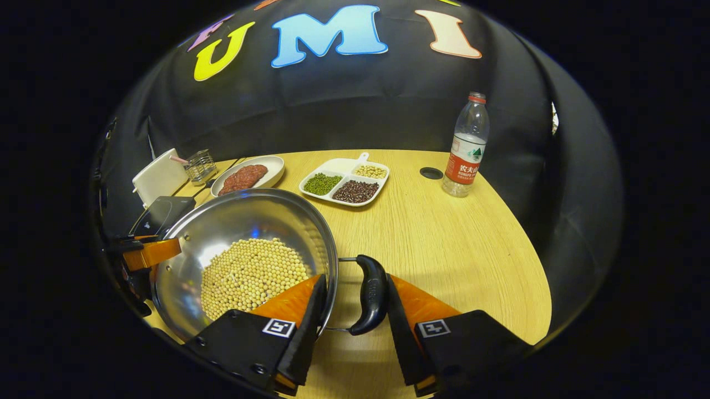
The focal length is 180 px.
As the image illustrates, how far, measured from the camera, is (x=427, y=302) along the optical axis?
0.297ft

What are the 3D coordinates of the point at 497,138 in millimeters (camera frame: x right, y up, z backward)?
(469, 245, -414)

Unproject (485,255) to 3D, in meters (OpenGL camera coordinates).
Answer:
(0.183, -0.082, -0.194)

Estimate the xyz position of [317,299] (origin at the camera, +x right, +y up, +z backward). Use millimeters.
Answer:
(-26, -73, -102)

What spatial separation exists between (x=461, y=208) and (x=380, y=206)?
5.80 inches

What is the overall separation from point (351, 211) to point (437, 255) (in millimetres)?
156

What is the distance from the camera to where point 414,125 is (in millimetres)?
463

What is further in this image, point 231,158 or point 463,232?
point 231,158

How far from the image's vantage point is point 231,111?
43.9 centimetres

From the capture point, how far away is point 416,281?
0.600ft

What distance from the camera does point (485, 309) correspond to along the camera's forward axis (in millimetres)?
130

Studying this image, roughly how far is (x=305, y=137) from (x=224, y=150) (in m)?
0.38

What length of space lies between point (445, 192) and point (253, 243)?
1.158 ft

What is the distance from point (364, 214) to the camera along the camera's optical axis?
0.29 m

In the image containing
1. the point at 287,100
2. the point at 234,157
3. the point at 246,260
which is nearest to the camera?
the point at 246,260

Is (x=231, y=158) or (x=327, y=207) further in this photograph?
(x=231, y=158)

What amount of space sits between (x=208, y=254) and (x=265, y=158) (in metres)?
0.35

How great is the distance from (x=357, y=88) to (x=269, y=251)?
49.5 centimetres

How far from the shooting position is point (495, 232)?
0.22 metres

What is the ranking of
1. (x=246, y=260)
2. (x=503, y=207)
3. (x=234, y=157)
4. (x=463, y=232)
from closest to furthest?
(x=246, y=260) < (x=463, y=232) < (x=503, y=207) < (x=234, y=157)

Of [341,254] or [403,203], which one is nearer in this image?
[341,254]

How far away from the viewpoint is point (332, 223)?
10.89 inches

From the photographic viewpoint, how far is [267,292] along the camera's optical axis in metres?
0.16
